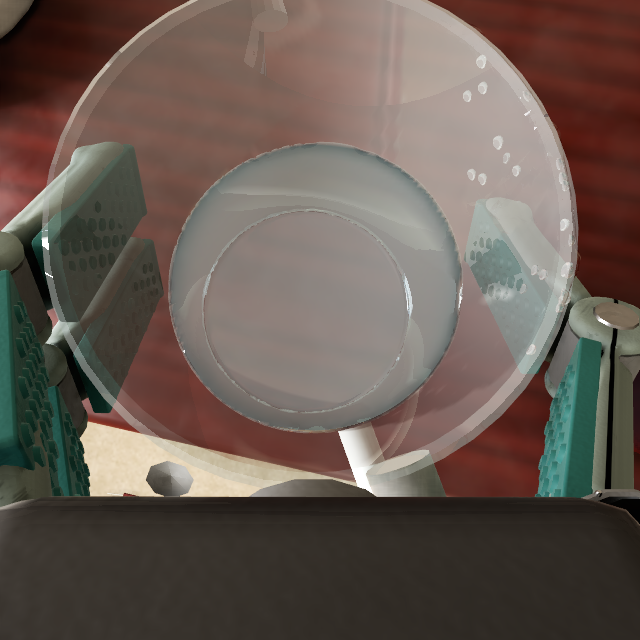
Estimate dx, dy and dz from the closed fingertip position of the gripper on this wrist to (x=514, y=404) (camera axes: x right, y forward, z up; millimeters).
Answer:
(103, 138, -61)

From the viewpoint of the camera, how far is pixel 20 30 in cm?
32.1

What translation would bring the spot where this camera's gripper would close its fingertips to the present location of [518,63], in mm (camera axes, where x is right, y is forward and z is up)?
(112, 156, 124)

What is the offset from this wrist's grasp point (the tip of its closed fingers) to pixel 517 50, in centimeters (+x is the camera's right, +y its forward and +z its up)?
(11.2, 15.7, 13.2)

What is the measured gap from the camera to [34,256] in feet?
0.32

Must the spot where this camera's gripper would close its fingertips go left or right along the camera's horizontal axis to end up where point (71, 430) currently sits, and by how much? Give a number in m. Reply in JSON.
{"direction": "left", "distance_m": 0.043}

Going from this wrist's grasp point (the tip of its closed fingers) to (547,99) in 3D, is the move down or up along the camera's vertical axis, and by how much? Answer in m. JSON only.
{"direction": "up", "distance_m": 0.103}

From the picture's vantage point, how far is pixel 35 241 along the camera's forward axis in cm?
9.0

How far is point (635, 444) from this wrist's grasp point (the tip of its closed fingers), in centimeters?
18.6

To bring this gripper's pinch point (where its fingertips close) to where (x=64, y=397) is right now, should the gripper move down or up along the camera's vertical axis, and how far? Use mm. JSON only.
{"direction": "down", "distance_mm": 33}

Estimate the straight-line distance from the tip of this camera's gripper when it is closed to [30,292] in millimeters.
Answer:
64

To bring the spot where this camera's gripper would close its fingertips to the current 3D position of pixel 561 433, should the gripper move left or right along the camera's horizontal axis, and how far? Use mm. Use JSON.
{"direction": "right", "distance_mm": 39}

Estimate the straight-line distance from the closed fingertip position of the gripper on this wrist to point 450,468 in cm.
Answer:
18.1

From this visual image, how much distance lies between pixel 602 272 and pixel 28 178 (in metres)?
0.33

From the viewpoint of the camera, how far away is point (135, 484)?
1236 mm

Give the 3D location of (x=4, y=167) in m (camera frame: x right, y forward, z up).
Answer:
(-0.189, 0.312, 0.091)

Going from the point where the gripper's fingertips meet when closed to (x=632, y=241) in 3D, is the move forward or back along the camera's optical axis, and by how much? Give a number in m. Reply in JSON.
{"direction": "forward", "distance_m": 0.141}

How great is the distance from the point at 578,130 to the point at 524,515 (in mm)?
309

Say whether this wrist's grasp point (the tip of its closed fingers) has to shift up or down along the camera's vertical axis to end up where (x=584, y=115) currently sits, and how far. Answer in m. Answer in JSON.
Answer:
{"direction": "up", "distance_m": 0.093}

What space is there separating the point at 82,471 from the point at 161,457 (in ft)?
4.03
